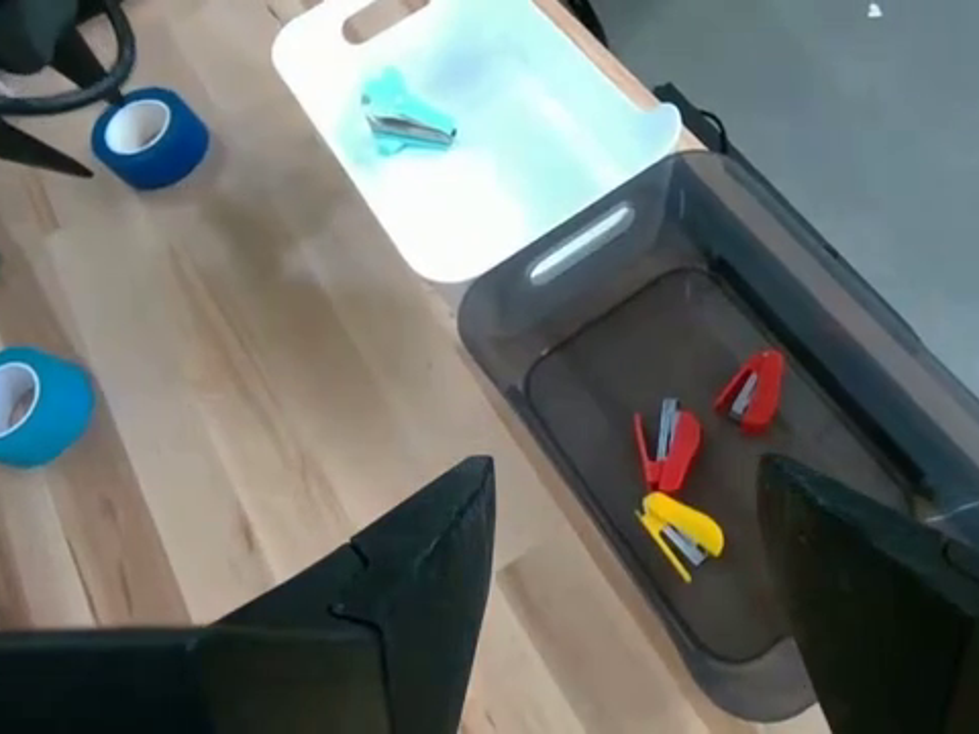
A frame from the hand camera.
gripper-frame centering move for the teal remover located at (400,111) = Left 11.0 centimetres, up 6.1 centimetres.
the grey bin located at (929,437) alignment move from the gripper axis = Right 13.7 centimetres, down 6.7 centimetres.
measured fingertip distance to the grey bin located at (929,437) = 21.3 centimetres.
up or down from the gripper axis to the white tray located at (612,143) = Up.
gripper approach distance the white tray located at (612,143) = 28.3 centimetres.
